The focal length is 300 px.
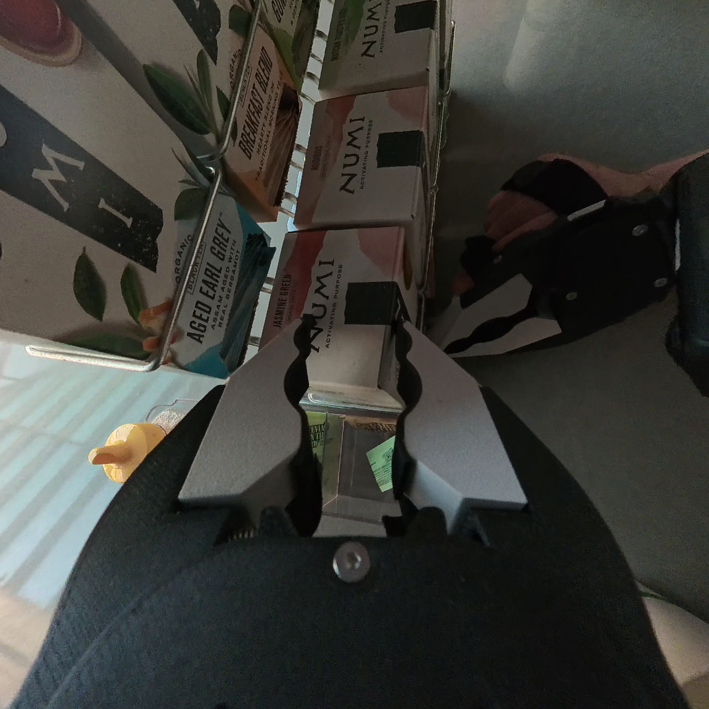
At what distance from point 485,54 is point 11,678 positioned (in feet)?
2.796

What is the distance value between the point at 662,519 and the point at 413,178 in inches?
11.26

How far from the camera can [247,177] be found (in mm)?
147

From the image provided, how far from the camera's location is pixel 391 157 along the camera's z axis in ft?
0.531

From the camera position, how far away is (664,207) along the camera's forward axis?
0.465 ft

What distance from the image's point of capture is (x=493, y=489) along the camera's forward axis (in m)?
0.064

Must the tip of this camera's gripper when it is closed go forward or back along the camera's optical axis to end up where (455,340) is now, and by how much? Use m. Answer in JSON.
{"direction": "forward", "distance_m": 0.073}

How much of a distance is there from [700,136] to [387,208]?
1.065 feet

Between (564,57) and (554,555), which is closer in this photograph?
(554,555)

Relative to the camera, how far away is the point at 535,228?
0.186 meters

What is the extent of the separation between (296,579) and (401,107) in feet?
0.705

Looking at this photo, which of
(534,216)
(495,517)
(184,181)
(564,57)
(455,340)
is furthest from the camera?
(564,57)

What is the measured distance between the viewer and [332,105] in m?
0.180

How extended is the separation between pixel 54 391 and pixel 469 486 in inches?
21.05

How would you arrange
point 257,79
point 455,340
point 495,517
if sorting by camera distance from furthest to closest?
point 455,340 → point 257,79 → point 495,517

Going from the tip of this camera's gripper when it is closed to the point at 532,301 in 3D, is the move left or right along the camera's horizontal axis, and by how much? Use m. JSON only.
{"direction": "right", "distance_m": 0.115}

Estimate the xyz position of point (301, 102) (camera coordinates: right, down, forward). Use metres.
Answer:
(-0.033, -0.156, 0.184)

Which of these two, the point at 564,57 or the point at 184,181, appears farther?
the point at 564,57

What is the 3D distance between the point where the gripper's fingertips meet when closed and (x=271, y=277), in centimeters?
6.5

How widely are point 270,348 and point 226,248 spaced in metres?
0.063

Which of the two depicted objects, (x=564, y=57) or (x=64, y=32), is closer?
(x=64, y=32)

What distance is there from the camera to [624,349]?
24.0cm

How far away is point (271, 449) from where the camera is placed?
0.072 meters

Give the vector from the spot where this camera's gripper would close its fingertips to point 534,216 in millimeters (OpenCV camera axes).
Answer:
(114, -72, 36)

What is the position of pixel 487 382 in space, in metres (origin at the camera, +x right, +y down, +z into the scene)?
(0.117, 0.024, 0.262)

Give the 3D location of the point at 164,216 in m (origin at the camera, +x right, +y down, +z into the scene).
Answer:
(-0.070, -0.051, 0.110)

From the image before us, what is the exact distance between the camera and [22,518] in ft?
1.177
